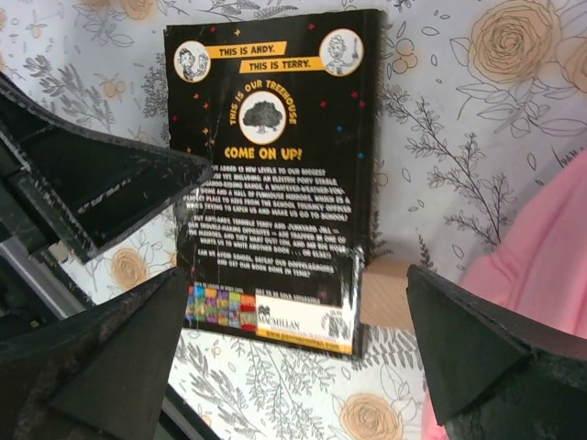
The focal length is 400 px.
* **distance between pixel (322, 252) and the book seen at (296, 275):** 23 mm
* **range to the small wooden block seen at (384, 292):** 212 mm
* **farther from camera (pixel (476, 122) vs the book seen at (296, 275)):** the book seen at (296, 275)
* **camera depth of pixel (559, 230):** 141 mm
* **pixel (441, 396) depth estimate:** 112 mm
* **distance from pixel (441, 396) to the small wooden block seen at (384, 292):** 101 mm
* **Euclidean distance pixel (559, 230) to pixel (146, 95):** 266 mm
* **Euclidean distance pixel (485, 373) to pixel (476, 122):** 157 mm
